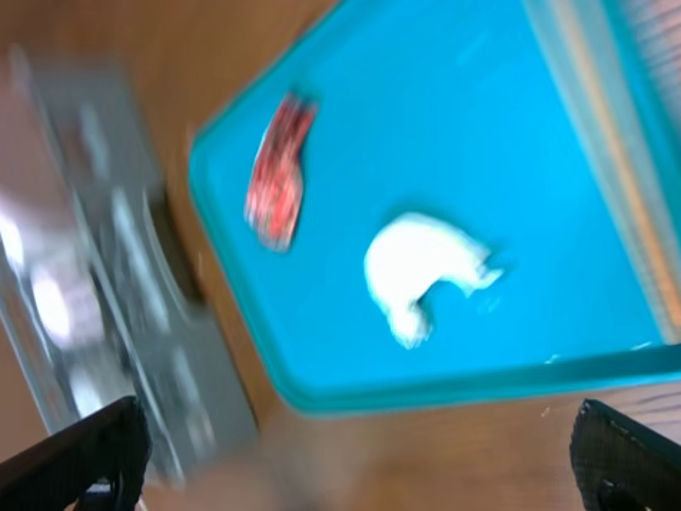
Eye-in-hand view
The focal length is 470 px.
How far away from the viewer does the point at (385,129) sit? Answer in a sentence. The distance from the camera to the point at (385,129) is 0.349m.
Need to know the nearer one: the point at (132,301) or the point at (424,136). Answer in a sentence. Of the point at (424,136) and the point at (132,301), the one nearer the lens is the point at (424,136).
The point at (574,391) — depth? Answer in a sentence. The distance between the lens and the point at (574,391) is 0.310m.
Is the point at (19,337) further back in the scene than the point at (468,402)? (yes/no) yes
